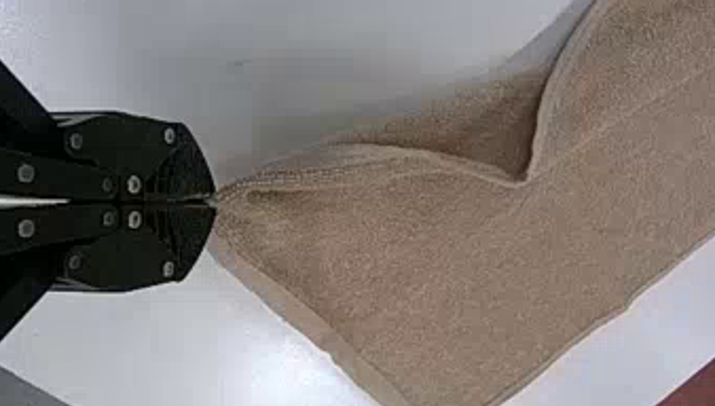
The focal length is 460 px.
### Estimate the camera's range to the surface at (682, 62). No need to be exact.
I'd estimate 29 centimetres.

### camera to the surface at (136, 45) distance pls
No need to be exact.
21 centimetres from the camera.

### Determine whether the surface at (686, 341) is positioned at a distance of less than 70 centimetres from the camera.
Yes

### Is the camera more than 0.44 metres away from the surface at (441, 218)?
No

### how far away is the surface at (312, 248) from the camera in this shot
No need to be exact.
Around 28 centimetres.

